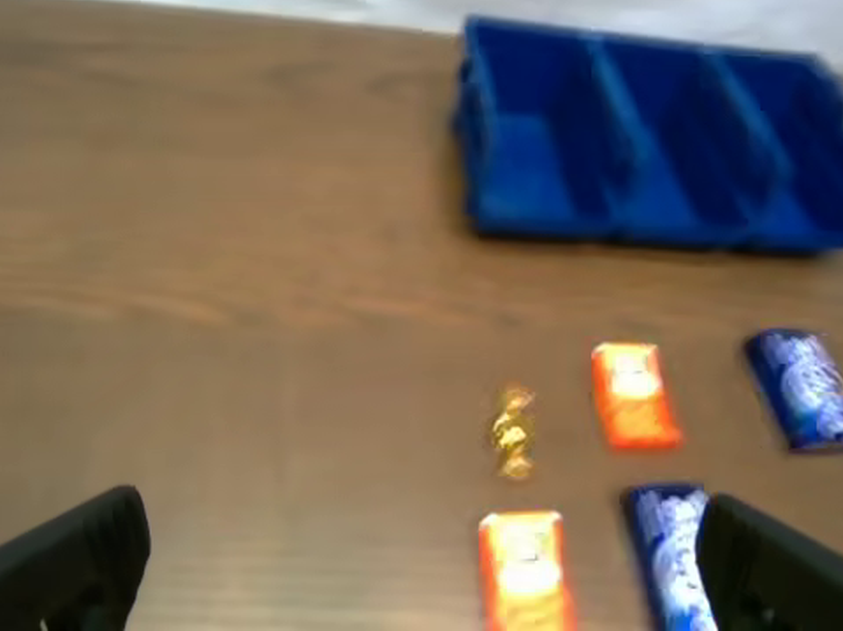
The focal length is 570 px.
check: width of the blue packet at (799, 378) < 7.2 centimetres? Yes
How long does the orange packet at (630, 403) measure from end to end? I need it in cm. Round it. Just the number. 7
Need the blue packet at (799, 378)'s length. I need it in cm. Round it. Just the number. 8
